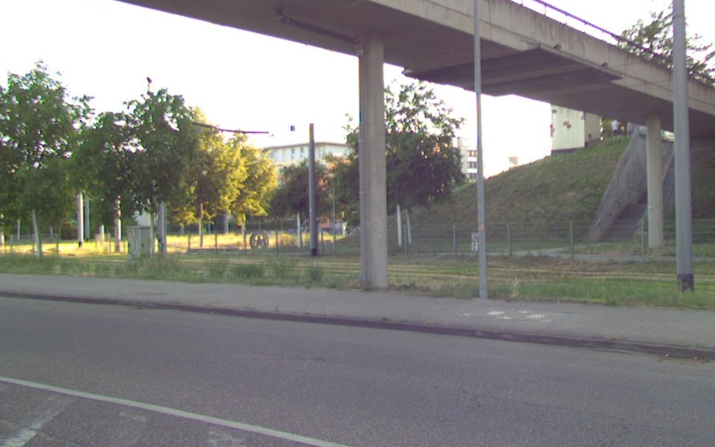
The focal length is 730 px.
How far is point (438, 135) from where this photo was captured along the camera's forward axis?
37.3 metres

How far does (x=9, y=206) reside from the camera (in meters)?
29.9

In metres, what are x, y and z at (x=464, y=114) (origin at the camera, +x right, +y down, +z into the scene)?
(5.21, -5.11, 35.16)

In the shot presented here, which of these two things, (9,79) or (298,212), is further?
(298,212)

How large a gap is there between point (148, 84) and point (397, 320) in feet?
67.2

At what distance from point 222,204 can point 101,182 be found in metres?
31.2

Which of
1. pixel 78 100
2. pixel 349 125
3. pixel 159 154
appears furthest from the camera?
pixel 349 125

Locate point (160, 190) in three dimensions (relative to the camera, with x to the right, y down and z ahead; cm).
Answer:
(-662, -109, 2509)

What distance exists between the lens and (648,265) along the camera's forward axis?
2357 centimetres

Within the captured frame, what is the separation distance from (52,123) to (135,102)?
563cm

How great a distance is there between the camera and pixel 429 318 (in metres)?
12.0

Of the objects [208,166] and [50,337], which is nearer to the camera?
[50,337]

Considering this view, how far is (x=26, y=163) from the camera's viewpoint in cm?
2879

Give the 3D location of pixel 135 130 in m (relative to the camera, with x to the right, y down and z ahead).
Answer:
(-7.12, -2.91, 23.88)

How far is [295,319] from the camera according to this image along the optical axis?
42.0 feet

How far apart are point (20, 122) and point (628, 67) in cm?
2252

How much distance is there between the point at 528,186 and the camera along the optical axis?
4367cm

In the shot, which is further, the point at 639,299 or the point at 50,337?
the point at 639,299

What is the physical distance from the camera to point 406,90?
34304mm

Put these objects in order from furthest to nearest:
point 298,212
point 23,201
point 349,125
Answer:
point 298,212, point 349,125, point 23,201

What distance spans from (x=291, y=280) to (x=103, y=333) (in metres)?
9.85

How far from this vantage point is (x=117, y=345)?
33.0ft

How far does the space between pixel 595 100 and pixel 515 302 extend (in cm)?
1551
